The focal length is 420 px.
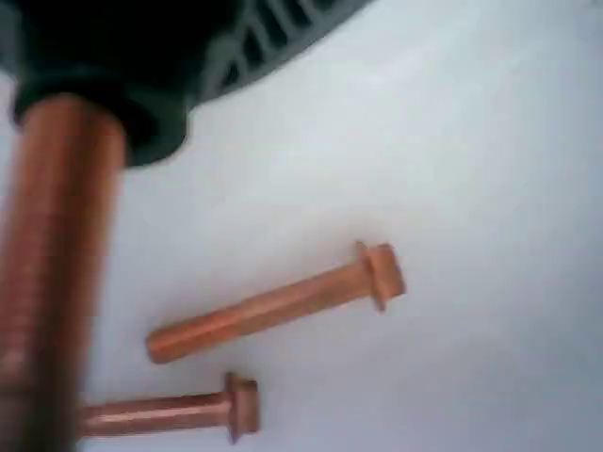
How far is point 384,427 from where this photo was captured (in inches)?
7.26

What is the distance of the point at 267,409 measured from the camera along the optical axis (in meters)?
0.189

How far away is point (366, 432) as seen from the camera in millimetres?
184

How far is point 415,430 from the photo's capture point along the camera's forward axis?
18.3 centimetres

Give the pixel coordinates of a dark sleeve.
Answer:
(158, 137)

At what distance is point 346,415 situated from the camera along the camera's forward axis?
187 millimetres

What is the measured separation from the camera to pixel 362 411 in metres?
0.187

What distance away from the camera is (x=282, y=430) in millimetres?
186
